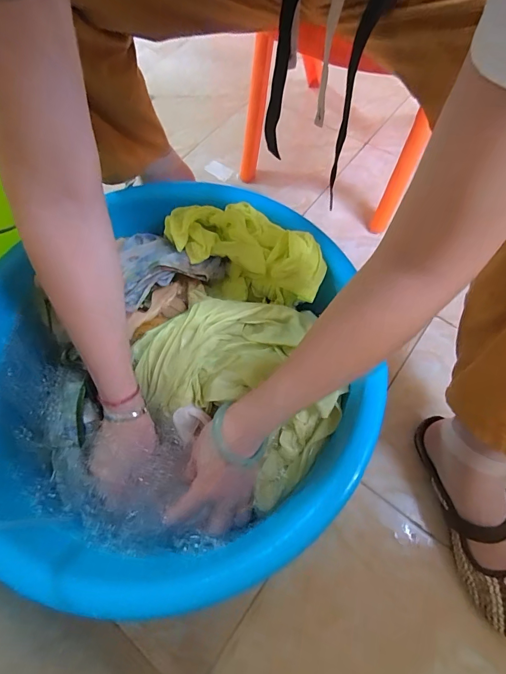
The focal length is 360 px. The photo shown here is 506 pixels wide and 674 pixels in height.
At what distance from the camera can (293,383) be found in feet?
1.046

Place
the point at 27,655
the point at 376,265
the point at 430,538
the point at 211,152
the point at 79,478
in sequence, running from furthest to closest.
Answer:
the point at 211,152, the point at 430,538, the point at 79,478, the point at 27,655, the point at 376,265

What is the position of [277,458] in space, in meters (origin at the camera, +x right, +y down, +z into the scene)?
(0.027, 0.140, 0.417)

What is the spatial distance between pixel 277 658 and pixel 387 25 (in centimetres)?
68.7

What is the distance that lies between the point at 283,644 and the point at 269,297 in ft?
1.364

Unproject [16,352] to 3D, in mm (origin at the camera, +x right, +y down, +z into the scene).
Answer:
(-307, 20, 463)

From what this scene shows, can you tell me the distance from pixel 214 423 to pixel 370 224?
50.3 centimetres

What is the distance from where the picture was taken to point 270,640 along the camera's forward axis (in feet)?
1.410

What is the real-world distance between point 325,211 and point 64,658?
0.727m

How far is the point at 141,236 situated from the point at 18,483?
1.085 feet

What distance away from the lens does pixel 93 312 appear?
342 millimetres

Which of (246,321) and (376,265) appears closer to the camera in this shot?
(376,265)

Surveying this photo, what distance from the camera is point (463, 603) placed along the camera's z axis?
0.431 meters

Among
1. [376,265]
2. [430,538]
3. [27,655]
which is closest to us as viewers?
[376,265]

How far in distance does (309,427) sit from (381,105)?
77.6 cm

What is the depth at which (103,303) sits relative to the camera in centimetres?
35.0

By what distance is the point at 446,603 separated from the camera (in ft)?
1.415

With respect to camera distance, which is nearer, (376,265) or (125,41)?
(376,265)

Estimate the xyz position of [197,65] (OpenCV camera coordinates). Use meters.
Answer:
(-0.139, -0.672, 0.879)

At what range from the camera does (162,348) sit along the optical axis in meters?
0.435

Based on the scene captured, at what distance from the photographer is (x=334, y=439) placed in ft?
1.308

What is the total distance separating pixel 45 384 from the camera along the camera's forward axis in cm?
45.2

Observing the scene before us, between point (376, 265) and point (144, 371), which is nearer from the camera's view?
point (376, 265)
